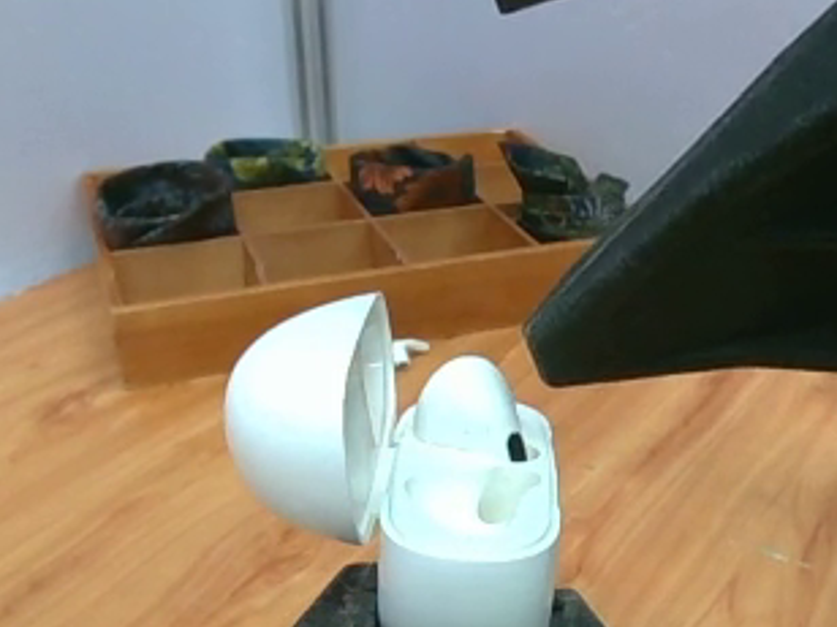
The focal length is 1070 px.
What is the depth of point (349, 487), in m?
0.110
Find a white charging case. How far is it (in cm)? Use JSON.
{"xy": [322, 443], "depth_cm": 11.0}
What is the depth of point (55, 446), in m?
0.549
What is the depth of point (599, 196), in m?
0.684
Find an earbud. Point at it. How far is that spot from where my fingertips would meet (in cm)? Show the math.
Where the fingertips would meet: pixel (462, 600), depth ~ 14.9 cm
Earbud: pixel (466, 411), depth ~ 12.6 cm
Forward = object depth - fingertip depth = 12.6 - 14.9 = -2.3 cm
Right of the fingertips ~ 0.1 cm
Down from the fingertips ~ -2.5 cm
Total distance = sqrt(forward**2 + right**2 + down**2) = sqrt((-2.3)**2 + 0.1**2 + (-2.5)**2) = 3.4 cm
